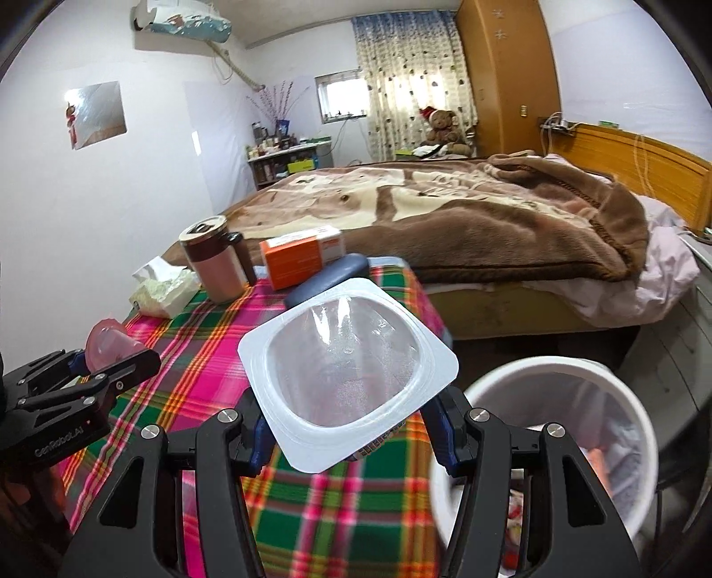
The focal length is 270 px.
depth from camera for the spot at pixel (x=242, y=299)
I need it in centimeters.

about 43.2 centimeters

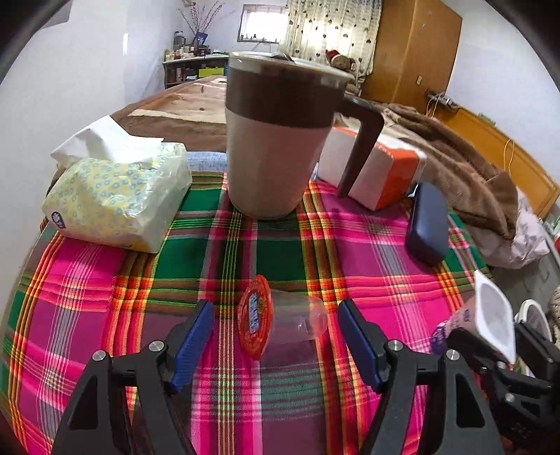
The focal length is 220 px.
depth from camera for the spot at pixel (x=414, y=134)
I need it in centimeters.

about 93.9 centimeters

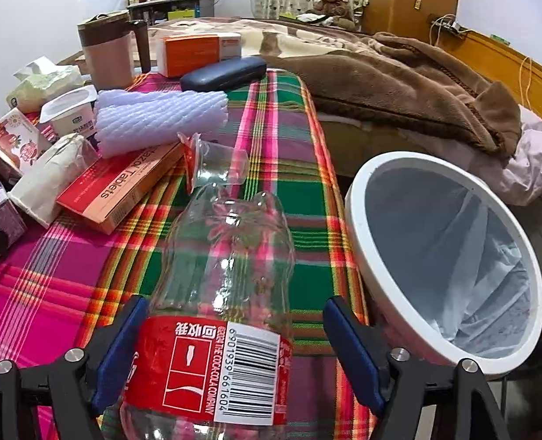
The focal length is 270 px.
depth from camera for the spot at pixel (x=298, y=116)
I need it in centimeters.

about 29.2 centimeters

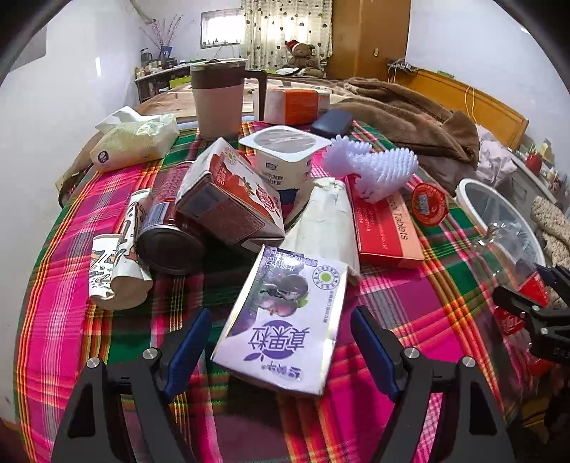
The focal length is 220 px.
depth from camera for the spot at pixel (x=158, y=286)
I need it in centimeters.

about 14.3 centimeters

